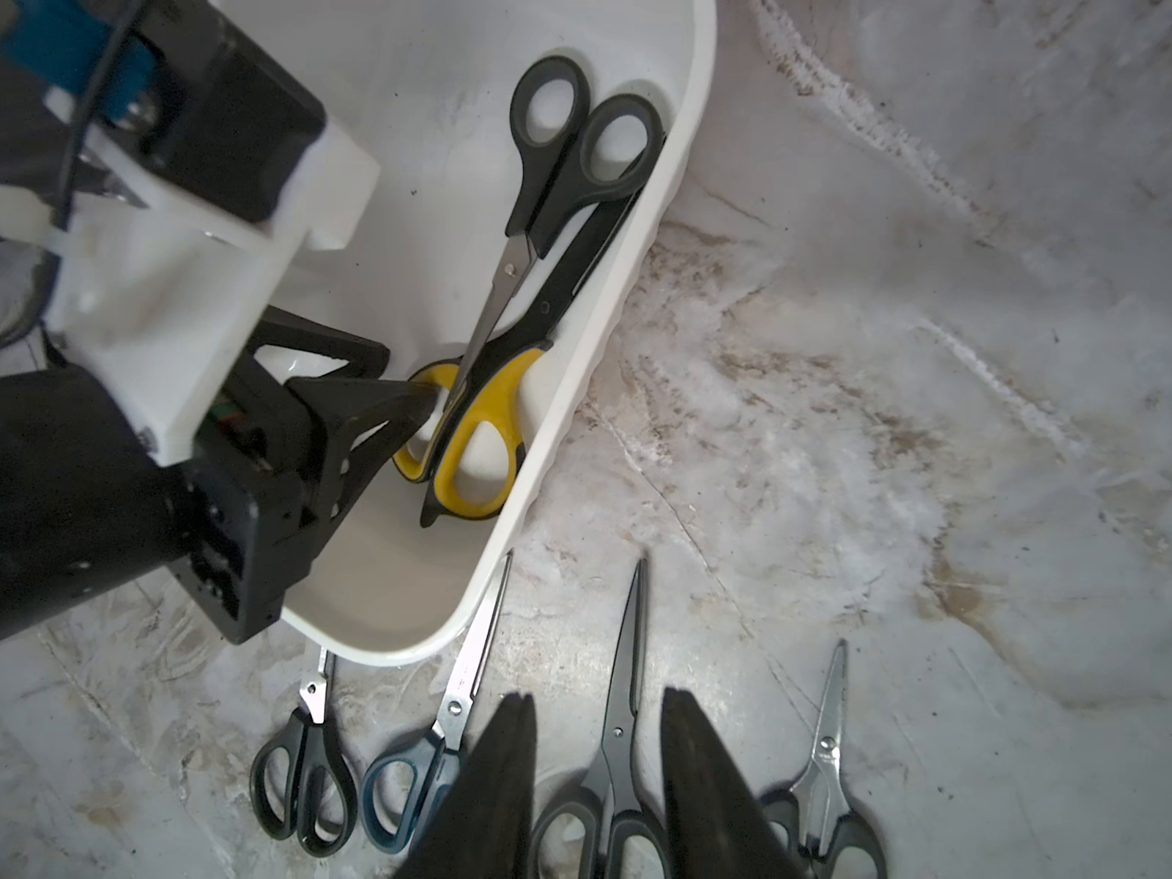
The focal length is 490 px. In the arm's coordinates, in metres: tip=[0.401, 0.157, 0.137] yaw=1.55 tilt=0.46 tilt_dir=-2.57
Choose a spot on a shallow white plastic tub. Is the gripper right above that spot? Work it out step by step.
Shallow white plastic tub: pixel (412, 68)
Where the gripper would land: (679, 539)
Offset right in the picture: about -0.118 m
Offset up in the picture: about 0.189 m
Picture right, in the arm's axes = (cos(yaw), sin(yaw)) = (cos(1.55), sin(1.55)) = (0.021, 1.000)
Picture up, in the arm's axes = (-sin(yaw), cos(yaw)) = (-1.000, 0.021)
Move = offset right * picture right + offset up * picture up = -0.118 * (0.021, 1.000) + 0.189 * (-1.000, 0.021) = (-0.191, -0.114) m
New position = tip + move = (0.401, 0.157) + (-0.191, -0.114) = (0.210, 0.043) m
Distance to move = sqrt((-0.191)^2 + (-0.114)^2) = 0.222 m
Lined up (within 0.02 m)? 0.222 >= 0.02, so no
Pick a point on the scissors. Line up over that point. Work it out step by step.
Scissors: pixel (607, 785)
Where the gripper would land: (679, 539)
Offset right in the picture: about -0.031 m
Offset up in the picture: about -0.112 m
Picture right, in the arm's axes = (cos(yaw), sin(yaw)) = (cos(1.55), sin(1.55)) = (0.021, 1.000)
Picture up, in the arm's axes = (-sin(yaw), cos(yaw)) = (-1.000, 0.021)
Move = offset right * picture right + offset up * picture up = -0.031 * (0.021, 1.000) + (-0.112) * (-1.000, 0.021) = (0.111, -0.033) m
New position = tip + move = (0.401, 0.157) + (0.111, -0.033) = (0.512, 0.124) m
Distance to move = sqrt(0.111^2 + (-0.033)^2) = 0.116 m
Already lined up (within 0.02 m)? 0.116 >= 0.02, so no
